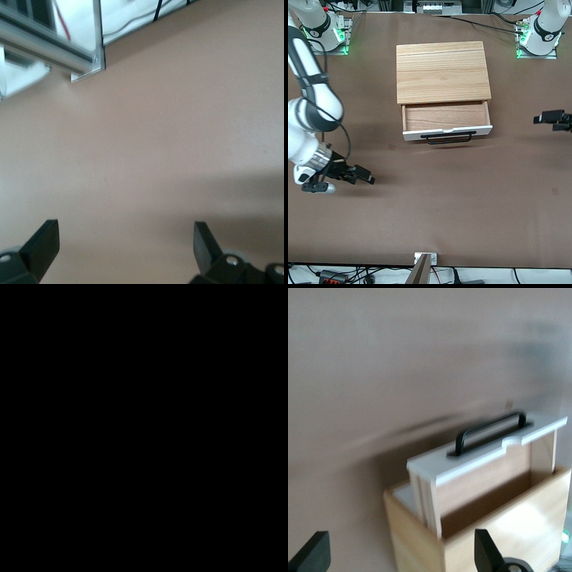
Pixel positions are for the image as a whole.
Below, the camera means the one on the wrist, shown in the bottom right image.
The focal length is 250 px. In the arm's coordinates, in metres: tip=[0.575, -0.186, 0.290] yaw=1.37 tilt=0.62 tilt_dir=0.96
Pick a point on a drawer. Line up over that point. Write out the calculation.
Drawer: at (486, 455)
Spot straight below the gripper: (312, 433)
Offset right in the picture ≈ 0.212 m
Offset up in the picture ≈ -0.030 m
Picture right, in the arm's axes = (cos(yaw), sin(yaw)) = (cos(1.37), sin(1.37)) = (0.199, 0.980)
Picture up, in the arm's axes = (-sin(yaw), cos(yaw)) = (-0.980, 0.199)
Move = offset right × picture right + offset up × picture up = 0.212 × (0.199, 0.980) + (-0.030) × (-0.980, 0.199) = (0.072, 0.202) m
Target = tip + move = (0.575, -0.186) + (0.072, 0.202) = (0.647, 0.016) m
Distance to move = √(0.072² + 0.202²) = 0.214 m
Lined up before the move (within 0.02 m)? 0.214 ≥ 0.02, so no
